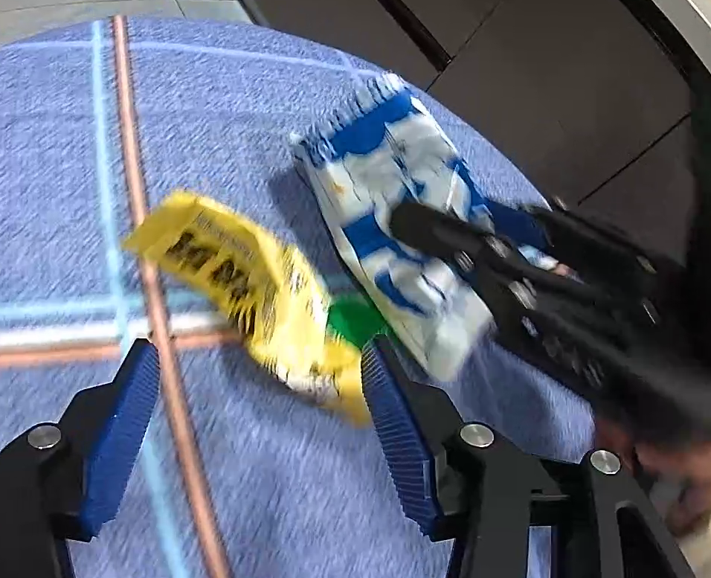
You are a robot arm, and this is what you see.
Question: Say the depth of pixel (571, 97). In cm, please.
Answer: ~61.0cm.

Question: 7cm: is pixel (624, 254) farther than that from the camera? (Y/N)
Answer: Y.

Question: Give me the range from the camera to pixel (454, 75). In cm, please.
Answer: ~75.5cm.

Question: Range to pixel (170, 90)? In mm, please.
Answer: ~207mm.

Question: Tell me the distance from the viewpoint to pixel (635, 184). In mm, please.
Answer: ~577mm.

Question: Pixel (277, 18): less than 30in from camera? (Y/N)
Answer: N.

